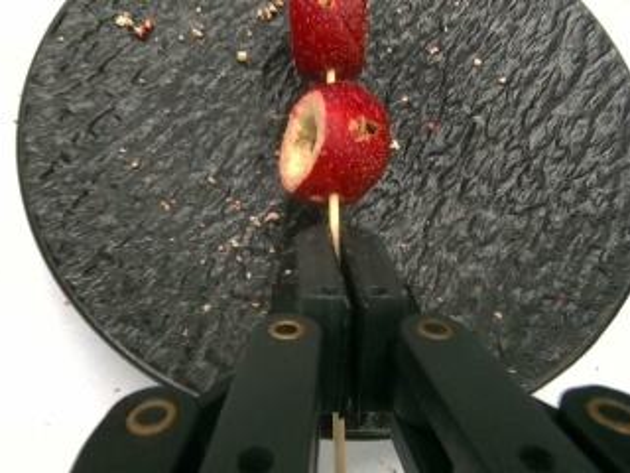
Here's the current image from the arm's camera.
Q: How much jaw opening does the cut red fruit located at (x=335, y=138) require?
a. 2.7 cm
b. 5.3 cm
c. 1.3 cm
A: a. 2.7 cm
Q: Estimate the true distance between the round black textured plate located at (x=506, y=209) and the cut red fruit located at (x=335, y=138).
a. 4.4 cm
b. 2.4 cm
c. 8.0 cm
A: c. 8.0 cm
